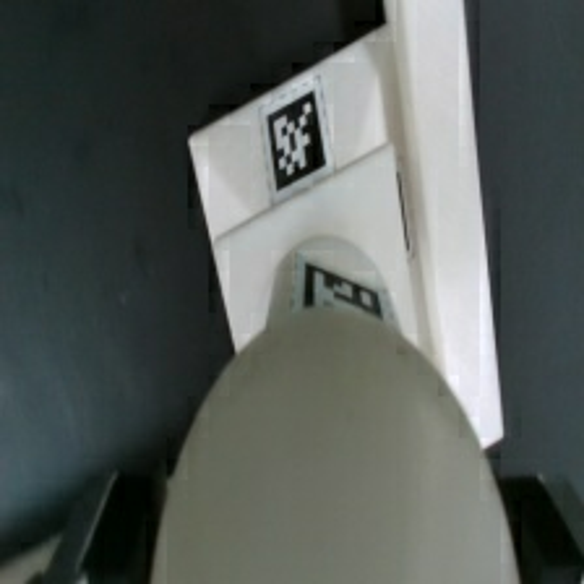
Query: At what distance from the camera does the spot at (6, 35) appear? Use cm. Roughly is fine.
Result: 17 cm
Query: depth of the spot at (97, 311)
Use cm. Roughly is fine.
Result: 20 cm
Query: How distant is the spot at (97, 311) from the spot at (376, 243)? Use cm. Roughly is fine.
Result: 14 cm
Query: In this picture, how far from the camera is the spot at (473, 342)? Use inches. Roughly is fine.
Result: 7 in
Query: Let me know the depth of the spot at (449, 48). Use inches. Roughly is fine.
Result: 6 in
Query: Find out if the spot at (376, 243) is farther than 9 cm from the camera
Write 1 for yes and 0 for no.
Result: 1
